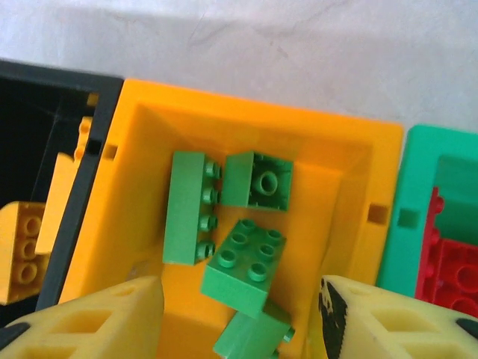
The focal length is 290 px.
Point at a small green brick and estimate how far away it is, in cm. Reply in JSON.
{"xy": [191, 220], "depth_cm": 16.3}
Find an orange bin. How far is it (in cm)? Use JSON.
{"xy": [158, 123], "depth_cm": 14.4}
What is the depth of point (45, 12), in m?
0.248
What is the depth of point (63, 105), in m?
0.184
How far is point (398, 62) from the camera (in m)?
0.186
